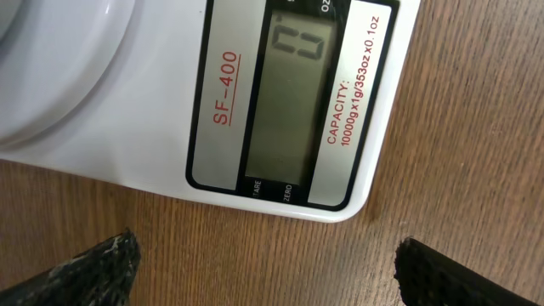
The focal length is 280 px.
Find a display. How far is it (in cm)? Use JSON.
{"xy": [301, 34], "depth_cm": 8.3}
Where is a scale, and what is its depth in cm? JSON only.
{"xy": [212, 102], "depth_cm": 8.7}
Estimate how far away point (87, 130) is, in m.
0.090
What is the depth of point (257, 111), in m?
0.088
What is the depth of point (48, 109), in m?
0.077
